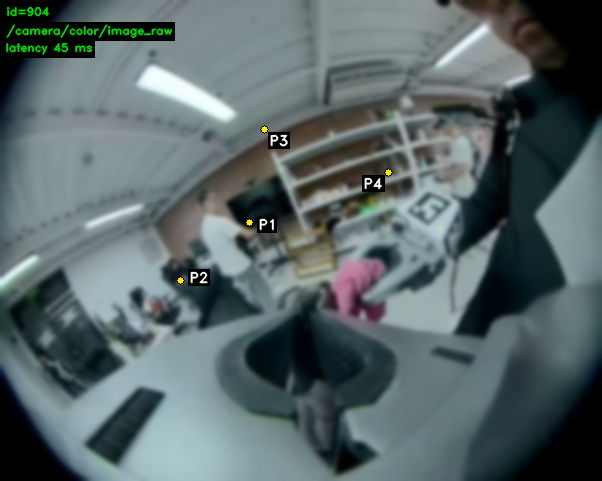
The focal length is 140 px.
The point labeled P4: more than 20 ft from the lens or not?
No.
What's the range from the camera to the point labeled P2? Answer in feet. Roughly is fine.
8
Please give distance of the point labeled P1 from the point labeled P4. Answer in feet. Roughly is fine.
10
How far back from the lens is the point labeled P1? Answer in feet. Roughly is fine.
9
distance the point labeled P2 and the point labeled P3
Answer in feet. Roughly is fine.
11
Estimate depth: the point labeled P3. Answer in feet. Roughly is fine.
7
